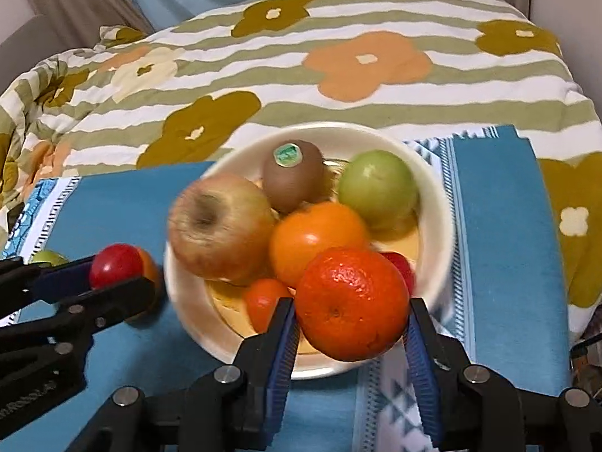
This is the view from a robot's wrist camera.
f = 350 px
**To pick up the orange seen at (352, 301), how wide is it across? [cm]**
3.7 cm

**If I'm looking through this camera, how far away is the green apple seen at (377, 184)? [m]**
0.214 m

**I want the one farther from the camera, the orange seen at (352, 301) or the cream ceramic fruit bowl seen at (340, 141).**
the cream ceramic fruit bowl

